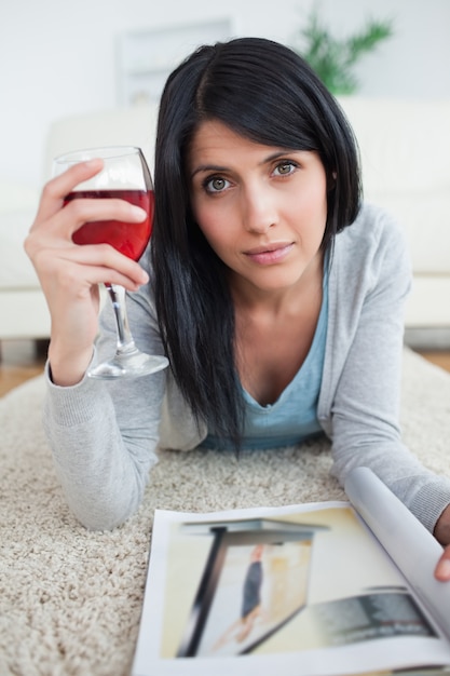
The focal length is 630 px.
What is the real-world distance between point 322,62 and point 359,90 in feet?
1.55

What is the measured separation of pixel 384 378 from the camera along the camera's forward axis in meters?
1.13

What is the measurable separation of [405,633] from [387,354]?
0.63 m

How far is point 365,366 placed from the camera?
45.1 inches

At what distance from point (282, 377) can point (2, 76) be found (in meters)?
4.88

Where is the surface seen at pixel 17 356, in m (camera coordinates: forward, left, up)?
(2.95, 0.97, -0.09)

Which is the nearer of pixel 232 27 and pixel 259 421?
pixel 259 421

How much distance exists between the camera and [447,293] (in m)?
2.42

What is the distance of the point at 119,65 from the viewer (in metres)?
5.00

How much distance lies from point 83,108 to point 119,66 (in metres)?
0.44

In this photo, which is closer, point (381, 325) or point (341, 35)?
point (381, 325)

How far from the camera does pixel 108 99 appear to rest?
5090 mm

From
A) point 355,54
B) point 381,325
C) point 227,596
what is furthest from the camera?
point 355,54

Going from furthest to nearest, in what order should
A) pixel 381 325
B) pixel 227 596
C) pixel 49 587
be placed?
pixel 381 325 > pixel 49 587 > pixel 227 596

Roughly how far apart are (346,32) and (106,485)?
457cm

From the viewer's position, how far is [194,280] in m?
1.10

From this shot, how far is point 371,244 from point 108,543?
27.5 inches

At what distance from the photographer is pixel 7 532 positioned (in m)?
1.03

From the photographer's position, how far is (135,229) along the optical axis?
27.5 inches

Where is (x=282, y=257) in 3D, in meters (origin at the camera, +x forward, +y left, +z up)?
(0.96, -0.09, 0.12)

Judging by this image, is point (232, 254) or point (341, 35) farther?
point (341, 35)

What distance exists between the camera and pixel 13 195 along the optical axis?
297cm

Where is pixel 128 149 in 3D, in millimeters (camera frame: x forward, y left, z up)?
(697, 106, 207)
